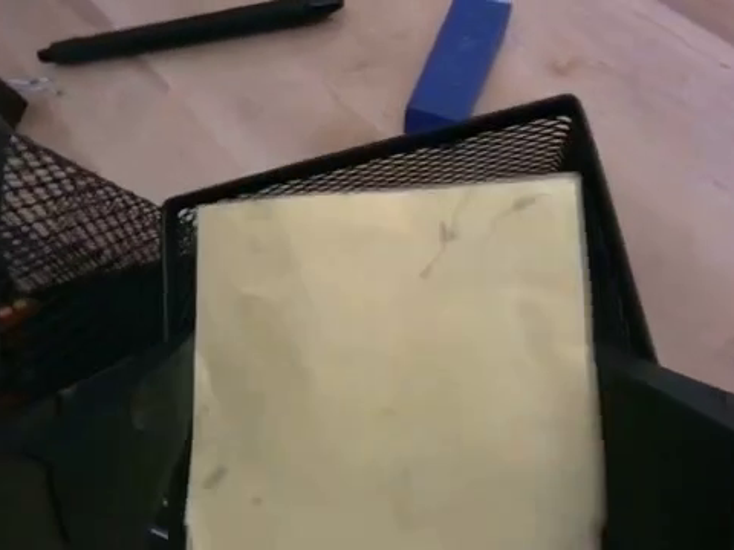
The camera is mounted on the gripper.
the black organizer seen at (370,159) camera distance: 116mm
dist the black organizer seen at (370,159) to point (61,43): 186mm
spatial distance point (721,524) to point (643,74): 132mm
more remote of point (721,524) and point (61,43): point (61,43)
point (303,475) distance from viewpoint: 90mm
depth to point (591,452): 87mm
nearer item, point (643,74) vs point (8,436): point (8,436)
